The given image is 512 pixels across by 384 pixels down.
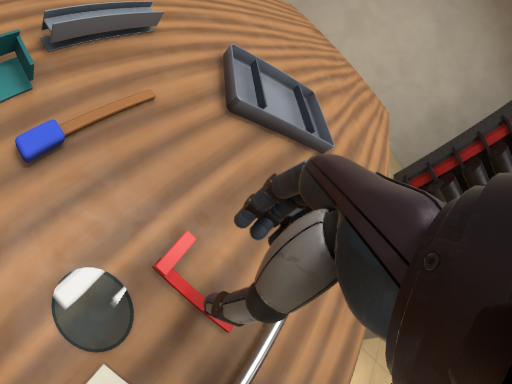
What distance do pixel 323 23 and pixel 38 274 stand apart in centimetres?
437.8

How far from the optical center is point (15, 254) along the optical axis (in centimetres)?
12.9

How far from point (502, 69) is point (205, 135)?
4598 mm

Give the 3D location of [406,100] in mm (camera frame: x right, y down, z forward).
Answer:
(2342, -1424, 3407)

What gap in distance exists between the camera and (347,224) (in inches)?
2.65

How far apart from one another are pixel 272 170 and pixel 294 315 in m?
0.193

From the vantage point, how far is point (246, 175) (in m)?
0.321

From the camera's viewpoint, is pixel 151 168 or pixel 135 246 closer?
pixel 135 246

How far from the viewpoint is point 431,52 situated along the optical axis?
2.829 m

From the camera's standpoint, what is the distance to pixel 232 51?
1.290ft

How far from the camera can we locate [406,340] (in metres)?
0.037

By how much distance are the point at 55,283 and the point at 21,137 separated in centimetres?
12.2

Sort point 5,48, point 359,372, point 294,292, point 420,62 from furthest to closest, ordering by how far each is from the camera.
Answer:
1. point 420,62
2. point 359,372
3. point 5,48
4. point 294,292

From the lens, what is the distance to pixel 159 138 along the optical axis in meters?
0.262

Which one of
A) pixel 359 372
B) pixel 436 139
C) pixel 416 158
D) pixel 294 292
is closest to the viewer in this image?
pixel 294 292

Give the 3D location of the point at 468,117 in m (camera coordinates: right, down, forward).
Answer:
(3.318, -1.163, 2.989)

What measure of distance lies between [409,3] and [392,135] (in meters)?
2.167

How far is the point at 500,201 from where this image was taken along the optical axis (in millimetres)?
30

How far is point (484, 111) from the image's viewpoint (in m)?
2.792

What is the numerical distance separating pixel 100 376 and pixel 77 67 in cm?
30.7

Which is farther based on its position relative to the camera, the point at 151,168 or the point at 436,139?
the point at 436,139

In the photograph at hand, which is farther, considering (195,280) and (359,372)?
(359,372)

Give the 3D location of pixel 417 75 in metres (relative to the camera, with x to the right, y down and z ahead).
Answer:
(2.436, -1.757, 3.122)
